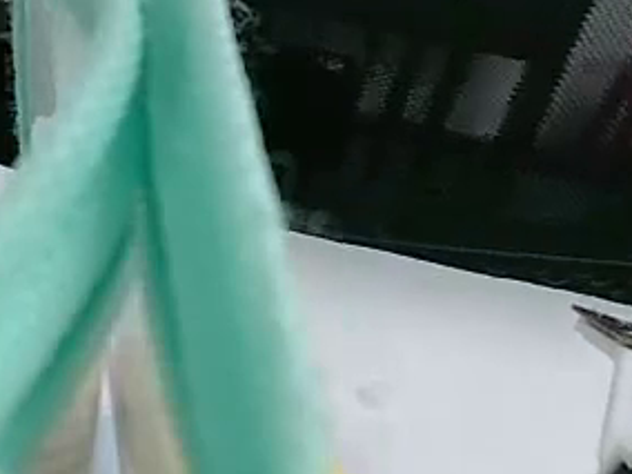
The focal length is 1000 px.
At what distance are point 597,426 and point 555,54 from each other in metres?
0.281

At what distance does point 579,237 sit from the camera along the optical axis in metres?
0.759

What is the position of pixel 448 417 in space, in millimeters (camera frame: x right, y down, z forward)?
(54, 75, 444)

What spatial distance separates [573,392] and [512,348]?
33 mm

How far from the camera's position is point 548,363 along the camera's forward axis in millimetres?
491

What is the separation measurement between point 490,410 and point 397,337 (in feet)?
0.174

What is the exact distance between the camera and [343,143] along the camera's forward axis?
69.9cm

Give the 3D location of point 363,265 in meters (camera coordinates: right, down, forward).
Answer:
(0.024, 0.014, 0.522)

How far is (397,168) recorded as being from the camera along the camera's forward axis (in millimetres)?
712

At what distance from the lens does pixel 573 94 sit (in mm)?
682

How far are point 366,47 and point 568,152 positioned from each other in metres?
0.163

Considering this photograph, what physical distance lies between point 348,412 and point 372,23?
0.965ft

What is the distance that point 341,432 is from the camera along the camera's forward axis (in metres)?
0.417

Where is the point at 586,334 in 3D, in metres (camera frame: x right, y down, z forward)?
(0.128, 0.046, 0.517)

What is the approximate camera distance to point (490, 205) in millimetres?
737

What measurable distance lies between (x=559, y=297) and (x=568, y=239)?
8.98 inches

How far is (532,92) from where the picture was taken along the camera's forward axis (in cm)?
68.0

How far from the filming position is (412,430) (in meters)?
0.430
